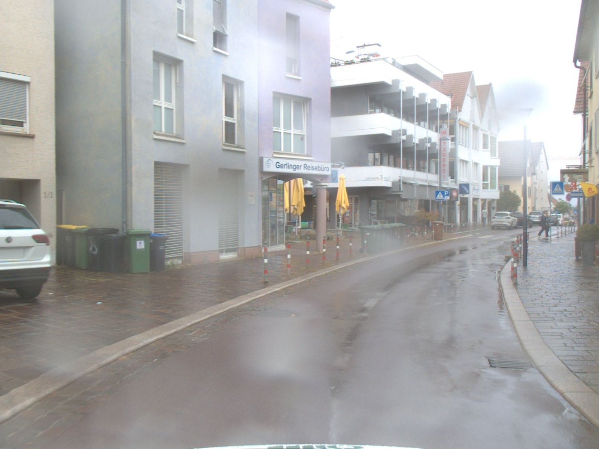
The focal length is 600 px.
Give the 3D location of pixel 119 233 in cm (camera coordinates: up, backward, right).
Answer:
(-22, -1526, -456)

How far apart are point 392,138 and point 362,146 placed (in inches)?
92.9

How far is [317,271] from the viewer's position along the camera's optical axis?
16.6 meters

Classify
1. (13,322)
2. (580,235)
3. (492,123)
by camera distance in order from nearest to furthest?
1. (13,322)
2. (580,235)
3. (492,123)

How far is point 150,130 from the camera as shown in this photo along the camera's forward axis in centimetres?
1601

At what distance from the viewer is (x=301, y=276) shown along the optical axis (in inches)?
593

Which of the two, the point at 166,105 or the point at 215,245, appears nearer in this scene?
the point at 166,105

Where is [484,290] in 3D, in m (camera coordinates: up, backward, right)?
(-1.37, -13.36, 4.06)

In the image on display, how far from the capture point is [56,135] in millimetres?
16175

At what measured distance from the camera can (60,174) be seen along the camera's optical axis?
17503 mm

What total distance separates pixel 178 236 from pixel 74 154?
3.70m

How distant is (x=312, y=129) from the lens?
23.4 meters

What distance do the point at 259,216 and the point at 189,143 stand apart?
4454 millimetres

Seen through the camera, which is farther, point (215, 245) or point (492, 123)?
point (492, 123)

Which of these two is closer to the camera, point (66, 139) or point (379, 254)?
point (66, 139)

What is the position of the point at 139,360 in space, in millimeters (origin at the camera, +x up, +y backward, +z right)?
(-1412, -6549, -1745)

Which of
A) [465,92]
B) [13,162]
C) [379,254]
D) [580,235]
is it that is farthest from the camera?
[465,92]

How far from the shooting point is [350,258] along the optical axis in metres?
21.6

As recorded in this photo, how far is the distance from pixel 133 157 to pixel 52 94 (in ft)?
9.60

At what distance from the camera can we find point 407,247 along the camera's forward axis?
28.1 meters

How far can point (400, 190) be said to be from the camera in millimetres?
43650

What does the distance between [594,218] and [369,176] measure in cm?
2128

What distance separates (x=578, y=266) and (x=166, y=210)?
12.6m
